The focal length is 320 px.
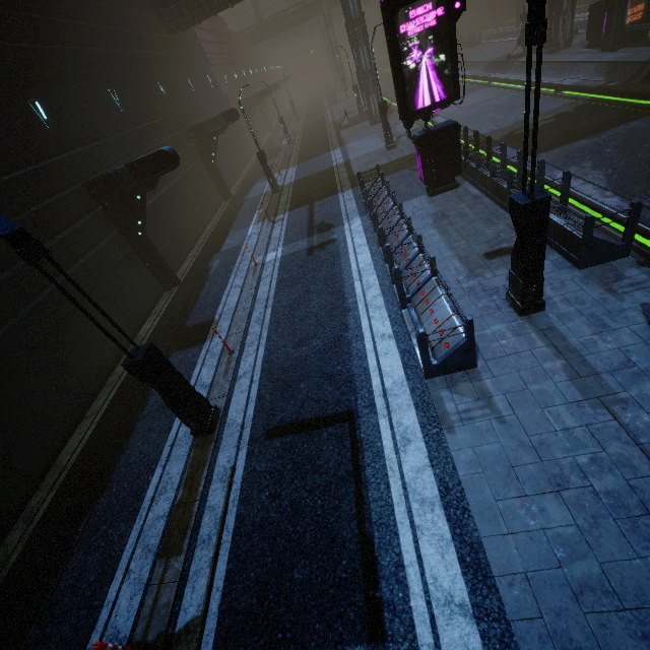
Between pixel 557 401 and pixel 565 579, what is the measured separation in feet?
8.28

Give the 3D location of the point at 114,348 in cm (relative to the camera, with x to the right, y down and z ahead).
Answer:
(-744, 84, 1147)

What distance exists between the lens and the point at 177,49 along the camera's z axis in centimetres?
2362

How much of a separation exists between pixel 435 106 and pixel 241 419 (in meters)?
11.6

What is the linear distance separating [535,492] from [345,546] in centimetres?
283

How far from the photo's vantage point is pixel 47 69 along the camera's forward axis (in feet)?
38.5

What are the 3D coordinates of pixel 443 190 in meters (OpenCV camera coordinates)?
(4.59, -5.22, 12.61)

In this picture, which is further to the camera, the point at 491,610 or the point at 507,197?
the point at 507,197

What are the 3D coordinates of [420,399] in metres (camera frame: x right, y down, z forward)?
(1.85, 1.44, 6.25)

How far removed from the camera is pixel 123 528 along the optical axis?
20.8 feet

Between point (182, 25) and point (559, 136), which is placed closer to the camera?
point (559, 136)

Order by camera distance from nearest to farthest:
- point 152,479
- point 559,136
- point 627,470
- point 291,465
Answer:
point 627,470, point 291,465, point 152,479, point 559,136

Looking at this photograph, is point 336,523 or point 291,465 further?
point 291,465

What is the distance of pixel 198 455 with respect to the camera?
704 centimetres

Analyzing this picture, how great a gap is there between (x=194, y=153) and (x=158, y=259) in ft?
38.0

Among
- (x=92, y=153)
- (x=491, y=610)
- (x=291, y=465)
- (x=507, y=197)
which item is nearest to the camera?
(x=491, y=610)

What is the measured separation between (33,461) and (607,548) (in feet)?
38.0

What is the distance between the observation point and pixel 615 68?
57.7 ft

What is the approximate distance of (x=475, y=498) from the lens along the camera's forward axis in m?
4.74

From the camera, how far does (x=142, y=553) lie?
584 cm

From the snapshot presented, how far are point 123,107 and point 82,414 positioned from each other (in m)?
14.9

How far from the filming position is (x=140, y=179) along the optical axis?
461 inches

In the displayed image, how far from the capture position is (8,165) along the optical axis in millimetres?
9656
